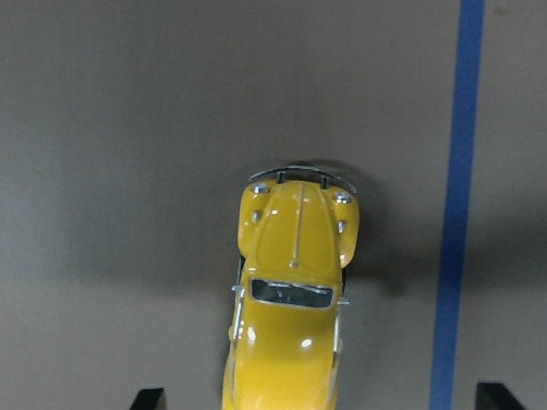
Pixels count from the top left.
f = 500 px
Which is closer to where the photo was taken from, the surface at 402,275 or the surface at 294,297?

surface at 294,297

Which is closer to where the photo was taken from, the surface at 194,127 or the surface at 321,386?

surface at 321,386

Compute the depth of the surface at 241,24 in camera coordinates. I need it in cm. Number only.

21.0

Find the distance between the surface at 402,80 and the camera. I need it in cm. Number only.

21.0

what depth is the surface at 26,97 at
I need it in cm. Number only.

21.8

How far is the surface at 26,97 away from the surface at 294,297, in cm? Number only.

14.3

